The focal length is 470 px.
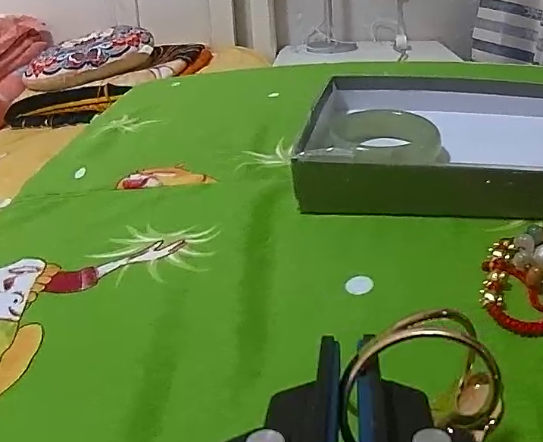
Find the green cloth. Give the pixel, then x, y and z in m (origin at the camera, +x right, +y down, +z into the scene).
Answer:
(200,330), at (-0.031, 0.046, 0.194)

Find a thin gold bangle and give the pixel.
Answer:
(427, 337)

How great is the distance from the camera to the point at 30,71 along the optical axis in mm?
1061

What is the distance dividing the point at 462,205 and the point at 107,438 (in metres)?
0.203

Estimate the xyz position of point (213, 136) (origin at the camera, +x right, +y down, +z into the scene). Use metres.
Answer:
(-0.048, -0.068, 0.375)

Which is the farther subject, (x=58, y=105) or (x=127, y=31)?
(x=127, y=31)

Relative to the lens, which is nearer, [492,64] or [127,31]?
[492,64]

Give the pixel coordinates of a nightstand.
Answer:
[366,53]

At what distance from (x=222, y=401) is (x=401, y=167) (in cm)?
14.3

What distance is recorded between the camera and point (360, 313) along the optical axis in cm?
19.1

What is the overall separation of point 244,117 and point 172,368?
274 millimetres

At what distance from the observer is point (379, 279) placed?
207 millimetres

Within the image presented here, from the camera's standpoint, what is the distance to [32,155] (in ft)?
2.947

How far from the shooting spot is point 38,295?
226mm

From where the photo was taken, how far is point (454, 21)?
52.87 inches

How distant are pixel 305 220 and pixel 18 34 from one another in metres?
1.474

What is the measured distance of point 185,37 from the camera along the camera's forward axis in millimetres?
1432

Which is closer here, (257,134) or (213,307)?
(213,307)

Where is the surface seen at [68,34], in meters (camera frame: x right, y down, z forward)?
(-0.731, -0.643, 1.440)

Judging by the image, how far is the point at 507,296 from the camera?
185mm
